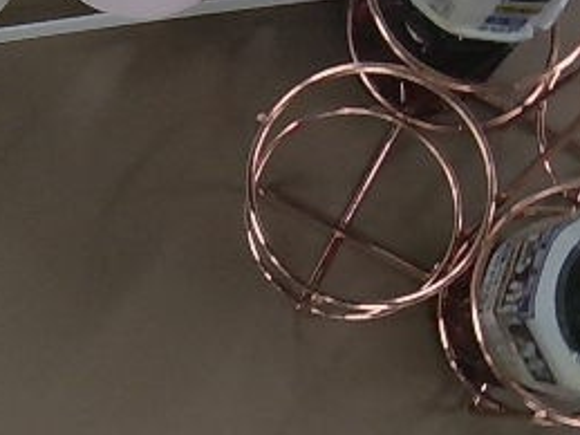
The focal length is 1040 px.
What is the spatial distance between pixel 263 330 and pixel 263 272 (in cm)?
2.6

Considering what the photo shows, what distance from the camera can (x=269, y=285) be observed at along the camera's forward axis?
466 mm

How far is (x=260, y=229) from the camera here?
462mm

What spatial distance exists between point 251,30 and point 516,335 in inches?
8.84

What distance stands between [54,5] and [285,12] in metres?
0.105

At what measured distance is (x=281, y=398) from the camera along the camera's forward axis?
458 mm

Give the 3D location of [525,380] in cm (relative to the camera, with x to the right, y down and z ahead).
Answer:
(7.7, 5.3, 34.0)

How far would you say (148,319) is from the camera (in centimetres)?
46.1

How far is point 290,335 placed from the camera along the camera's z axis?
18.22 inches

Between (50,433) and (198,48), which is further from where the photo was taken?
(198,48)

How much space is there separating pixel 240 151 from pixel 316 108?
0.131 ft

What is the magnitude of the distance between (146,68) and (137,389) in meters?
0.145

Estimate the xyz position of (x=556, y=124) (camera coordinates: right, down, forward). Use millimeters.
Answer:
(122, -42, 484)

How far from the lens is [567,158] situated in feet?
1.582

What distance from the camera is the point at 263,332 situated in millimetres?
462

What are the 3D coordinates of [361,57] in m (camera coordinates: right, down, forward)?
(0.032, -0.072, 0.476)

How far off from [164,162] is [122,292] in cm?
6.2

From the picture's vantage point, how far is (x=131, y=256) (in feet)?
1.525

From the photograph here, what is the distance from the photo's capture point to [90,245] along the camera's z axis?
1.525ft
